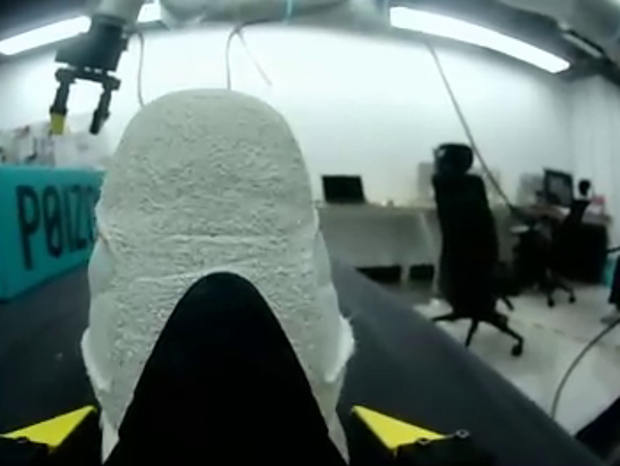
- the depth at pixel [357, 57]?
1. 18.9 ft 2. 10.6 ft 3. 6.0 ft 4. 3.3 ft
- 2. 10.6 ft
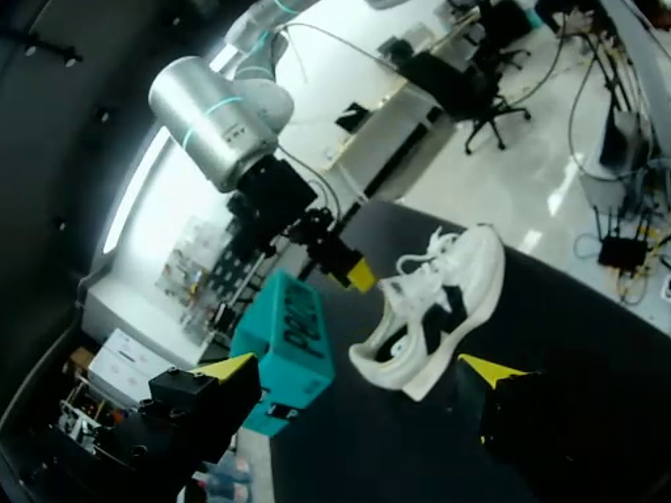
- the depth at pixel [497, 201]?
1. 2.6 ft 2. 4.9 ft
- 2. 4.9 ft
